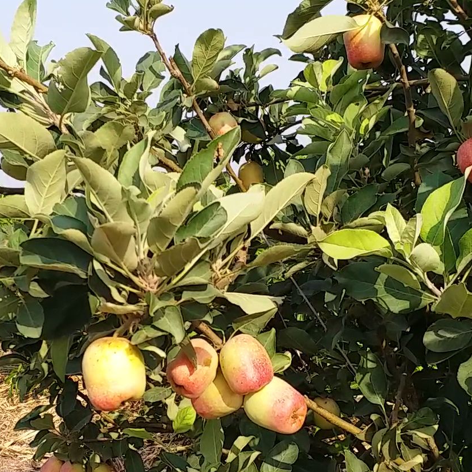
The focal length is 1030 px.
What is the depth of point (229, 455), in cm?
113.0
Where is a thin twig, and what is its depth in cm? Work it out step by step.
Location: (407, 108)
Endpoints: (395, 45), (419, 184)
Size in pixels = sqrt((419 - 395)^2 + (184 - 45)^2) = 141 px
Actual size ≈ 16.4 cm
Depth = focal length * actual size / size in pixels = 1030 * 16.4 / 141 = 119.8 cm
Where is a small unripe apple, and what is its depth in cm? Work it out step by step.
Location: (113, 373)
Endpoints: (112, 336), (114, 410)
Size in pixels = sqrt((114 - 112)^2 + (410 - 336)^2) = 74 px
Actual size ≈ 6.5 cm
Depth = focal length * actual size / size in pixels = 1030 * 6.5 / 74 = 90.5 cm
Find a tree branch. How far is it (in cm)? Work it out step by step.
Location: (190, 93)
Endpoints: (151, 29), (240, 185)
Size in pixels = sqrt((240 - 151)^2 + (185 - 29)^2) = 180 px
Actual size ≈ 21.8 cm
Depth = focal length * actual size / size in pixels = 1030 * 21.8 / 180 = 124.7 cm
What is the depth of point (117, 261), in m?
0.862
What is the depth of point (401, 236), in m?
0.968
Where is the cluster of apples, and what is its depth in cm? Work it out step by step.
Location: (198, 381)
Endpoints: (82, 363), (304, 397)
Size in pixels = sqrt((304 - 82)^2 + (397 - 363)^2) = 225 px
Actual size ≈ 20.9 cm
Depth = focal length * actual size / size in pixels = 1030 * 20.9 / 225 = 95.7 cm
